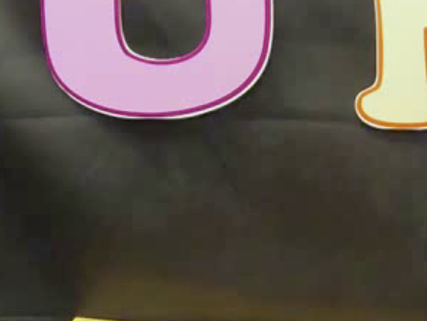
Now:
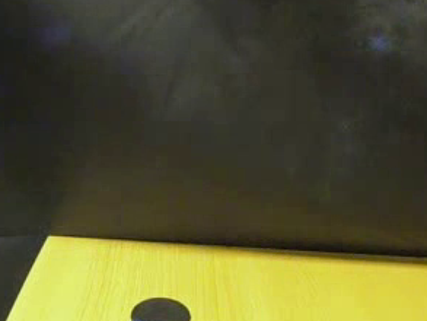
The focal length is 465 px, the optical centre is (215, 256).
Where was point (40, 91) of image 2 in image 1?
[50, 215]
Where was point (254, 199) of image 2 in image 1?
[212, 289]
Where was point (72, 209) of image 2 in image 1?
[94, 297]
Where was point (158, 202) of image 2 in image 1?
[144, 292]
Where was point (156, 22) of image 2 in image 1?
[114, 165]
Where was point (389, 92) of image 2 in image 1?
[298, 197]
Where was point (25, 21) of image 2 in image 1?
[32, 167]
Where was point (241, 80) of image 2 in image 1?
[179, 202]
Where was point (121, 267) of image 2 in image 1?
out of view
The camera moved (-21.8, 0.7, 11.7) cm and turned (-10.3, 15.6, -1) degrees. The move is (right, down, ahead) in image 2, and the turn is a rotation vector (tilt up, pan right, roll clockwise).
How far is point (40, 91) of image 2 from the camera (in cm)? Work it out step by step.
Match in image 1: (50, 215)
Lens distortion: too large to triangulate
Depth by eye ≈ 40.3 cm
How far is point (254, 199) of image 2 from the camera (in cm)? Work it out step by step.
Match in image 1: (212, 289)
Lens distortion: too large to triangulate
Depth by eye ≈ 49.7 cm
